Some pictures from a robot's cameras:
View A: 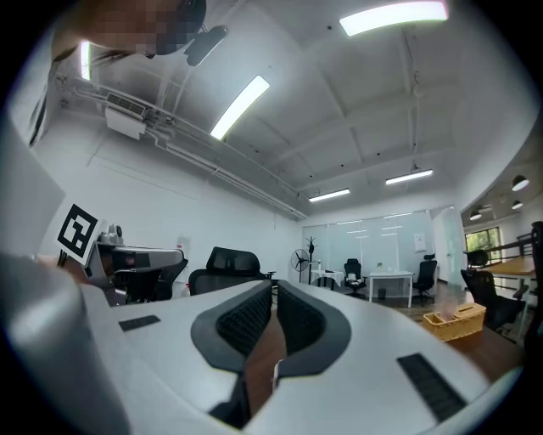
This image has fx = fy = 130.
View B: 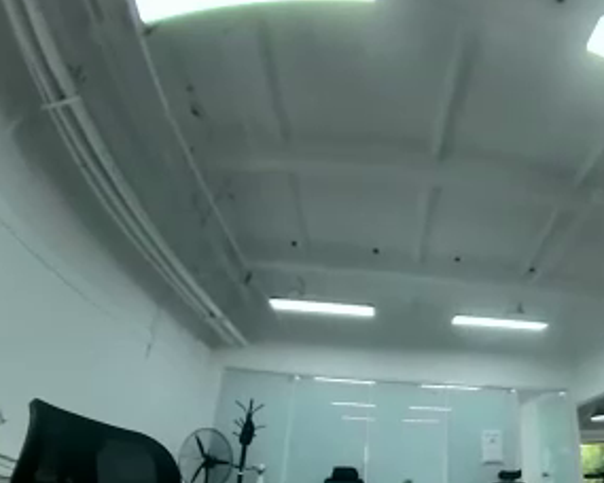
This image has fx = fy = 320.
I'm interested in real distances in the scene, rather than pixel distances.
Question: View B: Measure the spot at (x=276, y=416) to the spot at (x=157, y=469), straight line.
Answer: 3.8 m

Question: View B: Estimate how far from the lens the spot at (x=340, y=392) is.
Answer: 4.0 m

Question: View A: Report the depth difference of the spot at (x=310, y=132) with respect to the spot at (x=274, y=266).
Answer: -1.3 m

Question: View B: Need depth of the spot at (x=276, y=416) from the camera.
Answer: 3.9 m

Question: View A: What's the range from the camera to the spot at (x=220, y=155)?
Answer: 2.8 m

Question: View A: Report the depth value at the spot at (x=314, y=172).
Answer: 3.8 m

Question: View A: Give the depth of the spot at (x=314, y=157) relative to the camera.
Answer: 3.2 m

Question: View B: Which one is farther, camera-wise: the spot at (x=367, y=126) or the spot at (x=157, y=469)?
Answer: the spot at (x=367, y=126)

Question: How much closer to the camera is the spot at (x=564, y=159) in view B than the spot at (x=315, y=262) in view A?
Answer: 1.7 m

